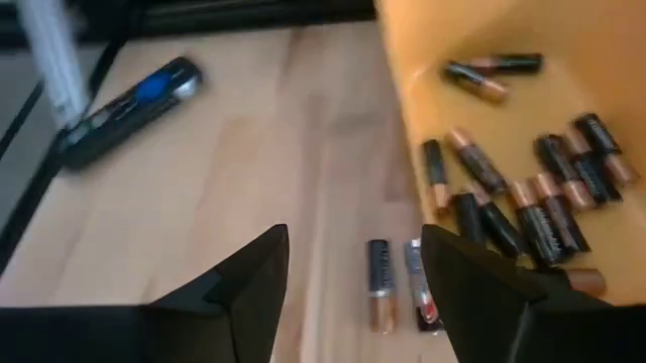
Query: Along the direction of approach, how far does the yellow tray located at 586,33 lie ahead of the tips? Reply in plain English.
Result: To be level with the yellow tray located at 586,33, the gripper must still advance 12.9 centimetres.
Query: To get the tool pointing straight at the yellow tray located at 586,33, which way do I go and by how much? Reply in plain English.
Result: To line the gripper up with the yellow tray located at 586,33, it should move 15.1 centimetres to the right and 7.1 centimetres up.
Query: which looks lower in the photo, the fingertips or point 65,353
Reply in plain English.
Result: Point 65,353 is lower in the photo.
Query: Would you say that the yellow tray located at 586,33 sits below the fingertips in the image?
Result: No.
